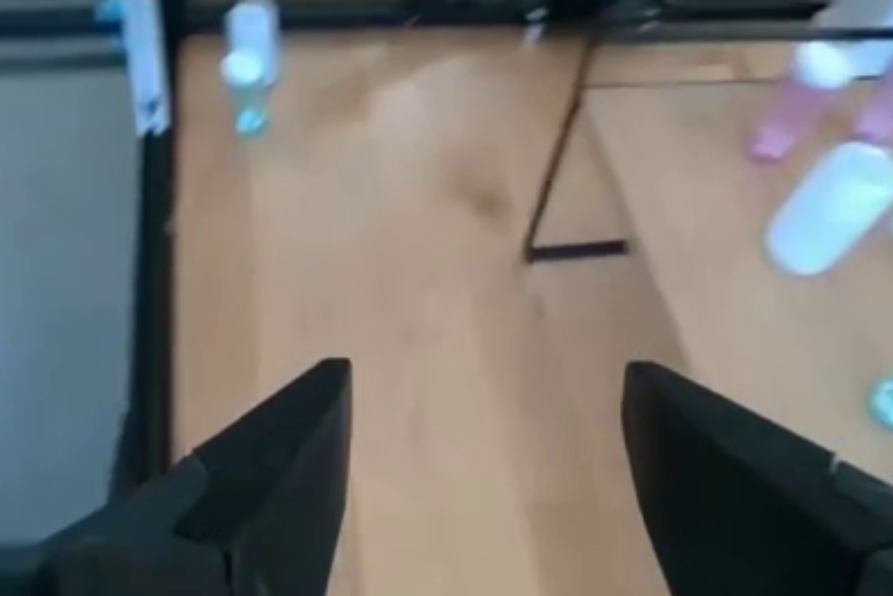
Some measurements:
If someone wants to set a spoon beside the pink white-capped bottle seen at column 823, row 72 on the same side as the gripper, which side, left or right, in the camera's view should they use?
left
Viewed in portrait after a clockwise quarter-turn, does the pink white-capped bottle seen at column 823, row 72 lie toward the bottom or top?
bottom
